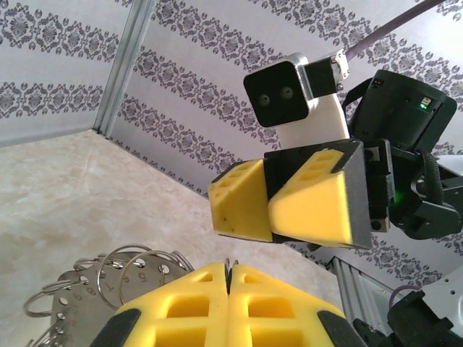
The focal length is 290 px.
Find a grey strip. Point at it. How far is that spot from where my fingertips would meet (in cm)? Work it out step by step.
Where the fingertips would meet: pixel (229, 279), depth ≈ 9.4 cm
Grey strip: pixel (110, 110), depth ≈ 77.4 cm
Forward = object depth - fingertip depth = 77.4 - 9.4 = 68.0 cm
Right of the fingertips ≈ -31.8 cm
Down from the fingertips ≈ -21.4 cm
Total distance = √(forward² + right² + down²) = √(68.0² + (-31.8)² + (-21.4)²) = 78.1 cm
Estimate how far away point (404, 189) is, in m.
0.25
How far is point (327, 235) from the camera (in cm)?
12.8
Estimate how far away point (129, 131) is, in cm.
79.8
